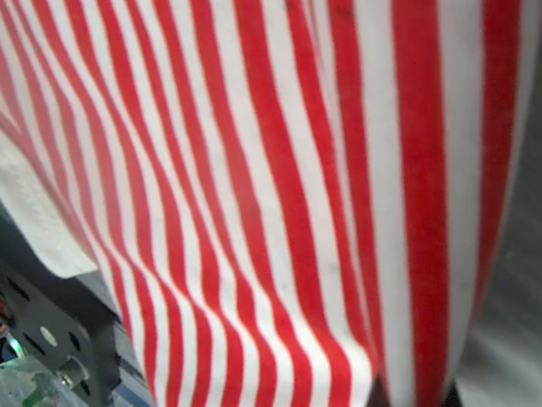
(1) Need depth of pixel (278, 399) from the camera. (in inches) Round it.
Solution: 6 inches
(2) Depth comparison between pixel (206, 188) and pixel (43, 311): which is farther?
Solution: pixel (43, 311)
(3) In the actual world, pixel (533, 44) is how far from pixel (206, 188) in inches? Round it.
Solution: 3 inches
